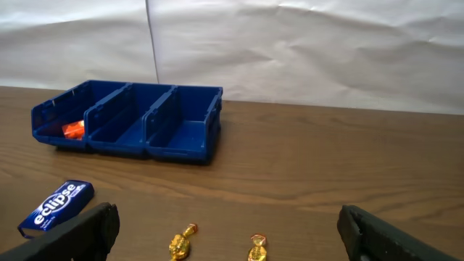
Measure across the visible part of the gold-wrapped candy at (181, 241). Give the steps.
Real size ~ 1.9 cm
Edge pixels: (173, 238), (189, 244)
Size in the image = sqrt((189 - 173)**2 + (244 - 238)**2) = 17 px
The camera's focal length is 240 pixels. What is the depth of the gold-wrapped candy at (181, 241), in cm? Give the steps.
Distance = focal length * real size / size in the image = 240 * 1.9 / 17 = 26.8 cm
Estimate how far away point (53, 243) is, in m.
0.063
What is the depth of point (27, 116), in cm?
53.0
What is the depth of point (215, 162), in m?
0.400
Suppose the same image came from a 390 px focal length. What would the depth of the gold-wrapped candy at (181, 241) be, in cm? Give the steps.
Distance = focal length * real size / size in the image = 390 * 1.9 / 17 = 43.6 cm
